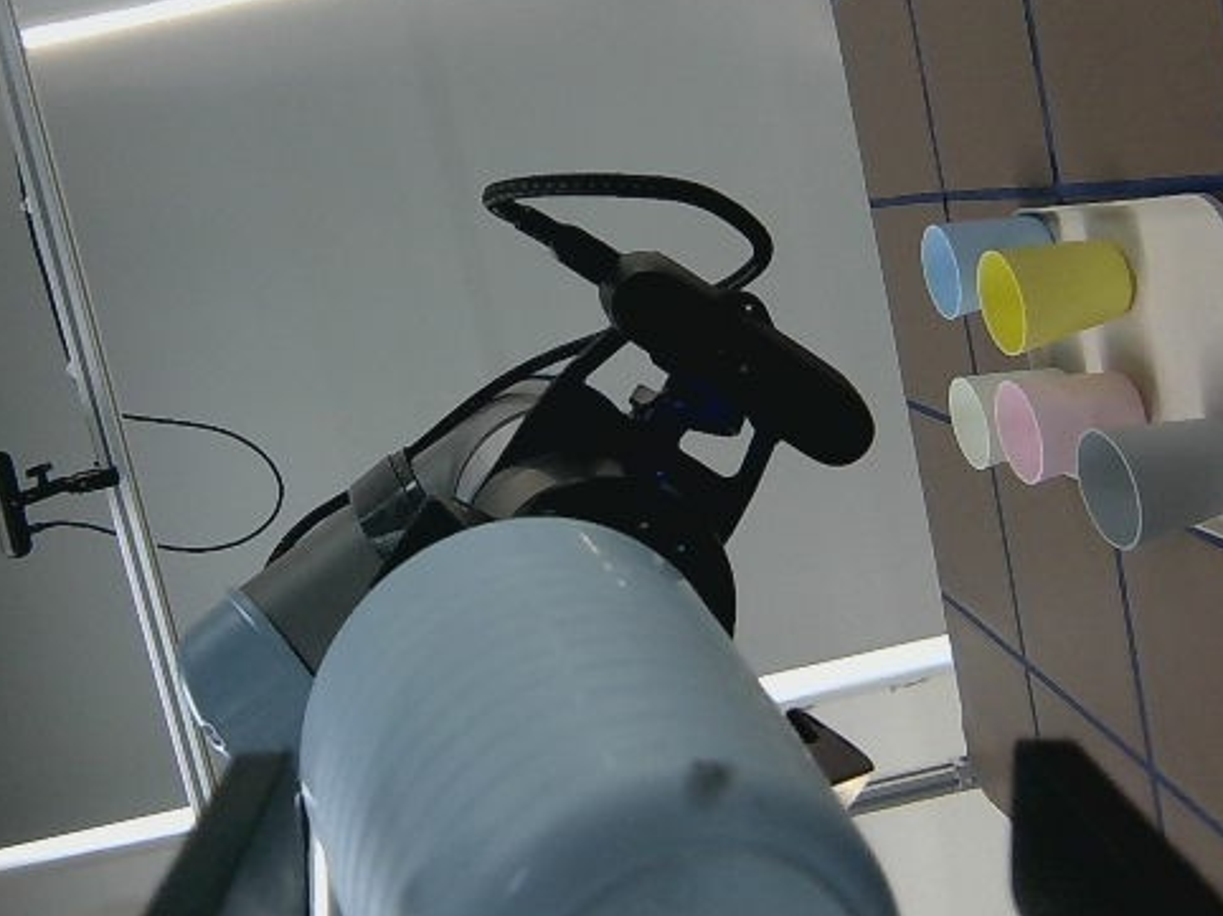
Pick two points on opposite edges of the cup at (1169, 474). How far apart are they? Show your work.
Real size ≈ 6.4 cm
Opposite edges: (1150, 424), (1189, 526)
Size in pixels = √((1189 - 1150)² + (526 - 424)²) = 109 px
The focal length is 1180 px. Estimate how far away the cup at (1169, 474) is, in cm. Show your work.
Depth = focal length · real size / size in pixels = 1180 · 6.4 / 109 = 69.3 cm
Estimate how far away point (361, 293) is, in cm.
259.8
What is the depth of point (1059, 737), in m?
1.135
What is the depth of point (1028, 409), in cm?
84.0
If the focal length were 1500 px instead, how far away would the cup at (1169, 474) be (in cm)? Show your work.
Depth = focal length · real size / size in pixels = 1500 · 6.4 / 109 = 88.1 cm
